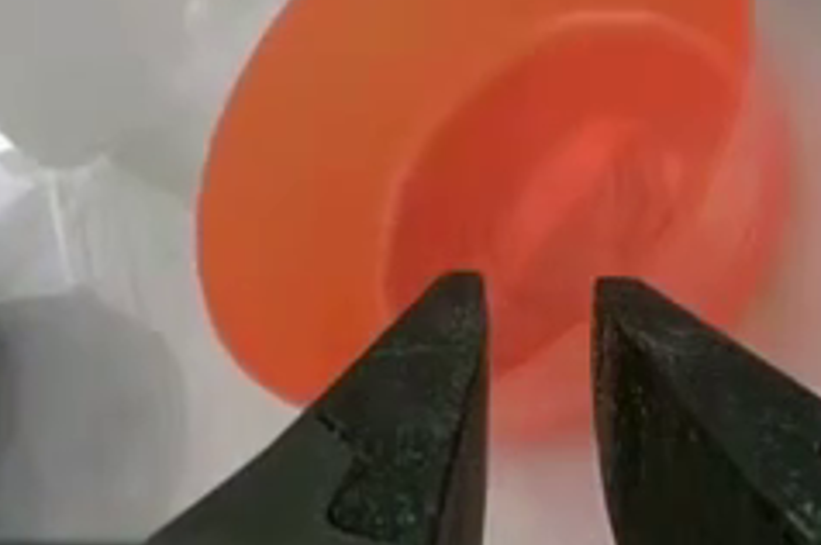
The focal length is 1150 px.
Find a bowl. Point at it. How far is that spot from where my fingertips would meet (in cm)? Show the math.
Where the fingertips would meet: at (566, 334), depth ≈ 10.9 cm
Bowl: at (505, 119), depth ≈ 23.4 cm
Ahead = object depth − fingertip depth = 23.4 − 10.9 = 12.5 cm
Right of the fingertips ≈ 0.0 cm
Down from the fingertips ≈ -2.3 cm
Distance = √(ahead² + right² + down²) = √(12.5² + 0.0² + (-2.3)²) = 12.7 cm
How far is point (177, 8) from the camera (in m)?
0.373
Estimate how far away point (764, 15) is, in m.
0.232
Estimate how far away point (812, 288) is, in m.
0.197
